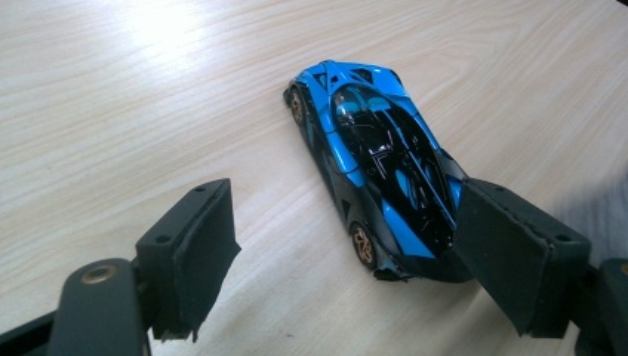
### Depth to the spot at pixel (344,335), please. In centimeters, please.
About 14 centimeters.

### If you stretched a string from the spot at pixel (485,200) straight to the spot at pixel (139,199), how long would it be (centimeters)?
About 15 centimeters.

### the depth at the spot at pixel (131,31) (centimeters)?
About 21 centimeters.

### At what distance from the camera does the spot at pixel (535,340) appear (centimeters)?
About 15 centimeters.

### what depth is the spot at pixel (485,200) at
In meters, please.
About 0.09 meters.

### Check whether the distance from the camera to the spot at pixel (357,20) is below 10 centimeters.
Nope.

